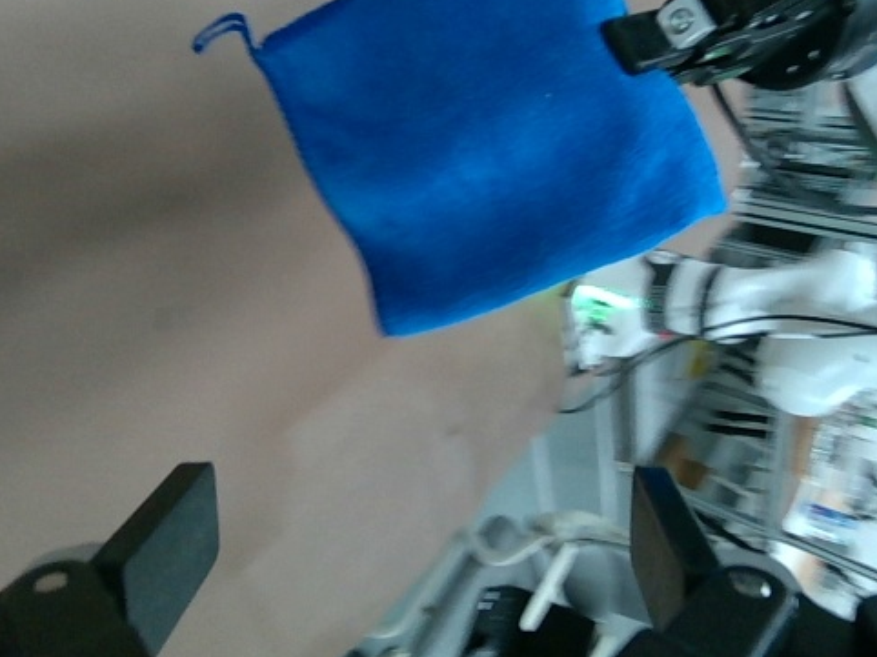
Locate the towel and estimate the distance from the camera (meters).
(490, 146), 0.34 metres
